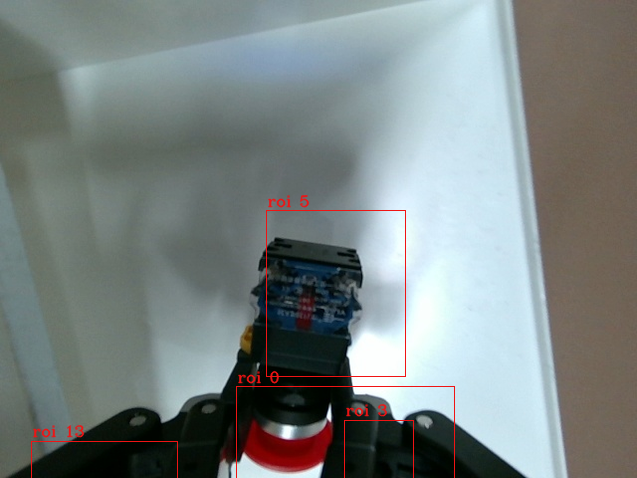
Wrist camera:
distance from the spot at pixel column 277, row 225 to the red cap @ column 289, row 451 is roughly 13 cm
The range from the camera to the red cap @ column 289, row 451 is 14 cm.
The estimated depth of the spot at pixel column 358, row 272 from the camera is 14 cm.
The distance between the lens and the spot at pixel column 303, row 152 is 23 cm.
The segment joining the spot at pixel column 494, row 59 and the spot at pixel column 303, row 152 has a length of 12 cm.
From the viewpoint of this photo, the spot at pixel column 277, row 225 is 23 cm away.
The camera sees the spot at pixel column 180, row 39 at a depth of 22 cm.
